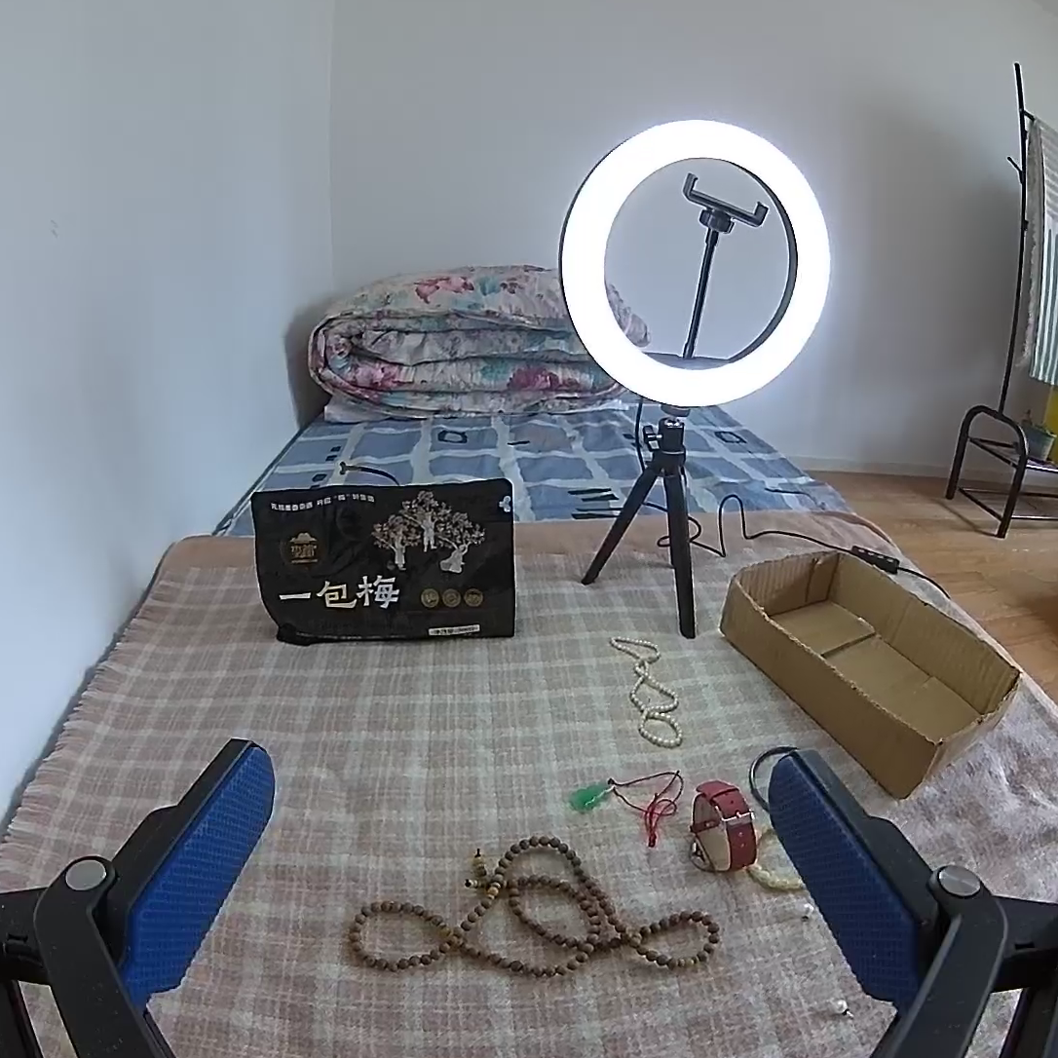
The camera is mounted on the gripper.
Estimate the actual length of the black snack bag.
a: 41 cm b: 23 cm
b
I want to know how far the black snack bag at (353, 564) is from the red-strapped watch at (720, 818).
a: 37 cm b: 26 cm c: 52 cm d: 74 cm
a
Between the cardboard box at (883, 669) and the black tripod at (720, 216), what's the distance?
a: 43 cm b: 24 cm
a
